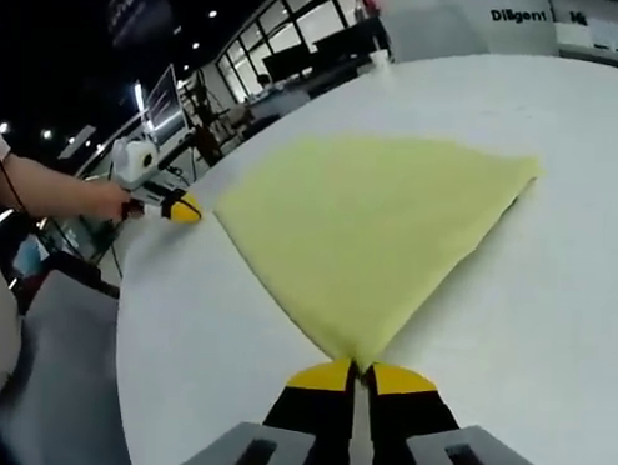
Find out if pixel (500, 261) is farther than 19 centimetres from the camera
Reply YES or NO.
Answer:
NO
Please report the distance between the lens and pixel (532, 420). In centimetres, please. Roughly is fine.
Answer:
6 centimetres
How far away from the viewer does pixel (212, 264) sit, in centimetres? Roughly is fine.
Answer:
28 centimetres
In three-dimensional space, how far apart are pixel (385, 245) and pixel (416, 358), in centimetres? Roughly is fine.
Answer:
8 centimetres
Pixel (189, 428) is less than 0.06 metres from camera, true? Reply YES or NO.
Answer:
NO
